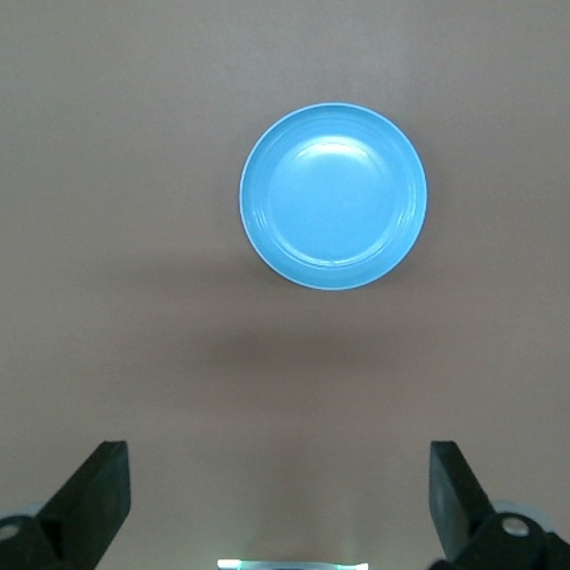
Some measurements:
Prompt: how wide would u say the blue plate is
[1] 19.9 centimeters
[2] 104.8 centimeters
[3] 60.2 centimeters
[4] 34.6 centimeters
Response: 1

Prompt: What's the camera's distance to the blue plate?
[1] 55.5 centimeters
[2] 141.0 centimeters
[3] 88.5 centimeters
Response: 1

